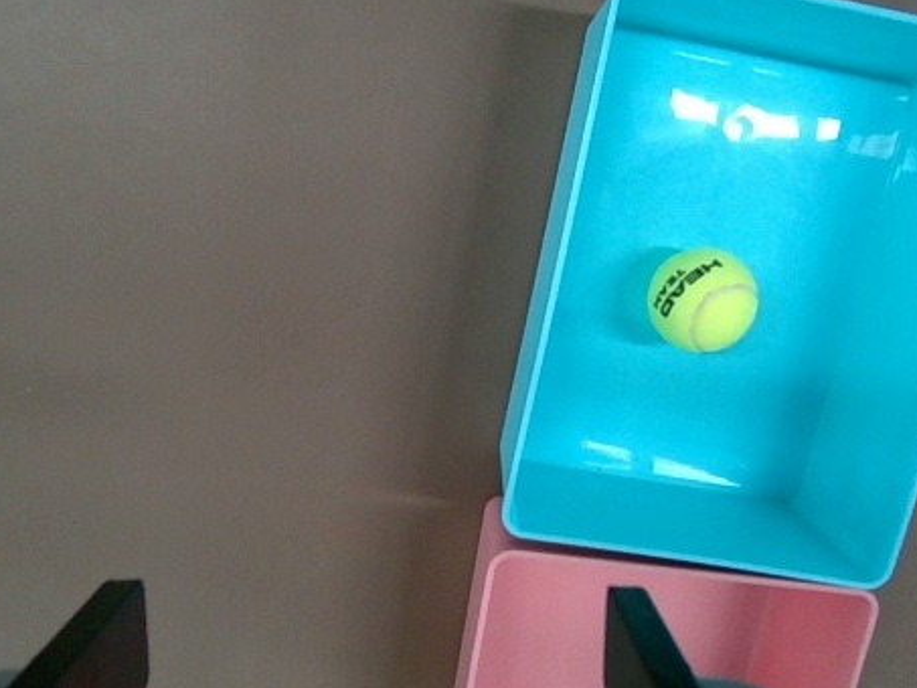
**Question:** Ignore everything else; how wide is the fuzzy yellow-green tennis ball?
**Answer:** 6.4cm.

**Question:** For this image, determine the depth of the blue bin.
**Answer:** 51.4cm.

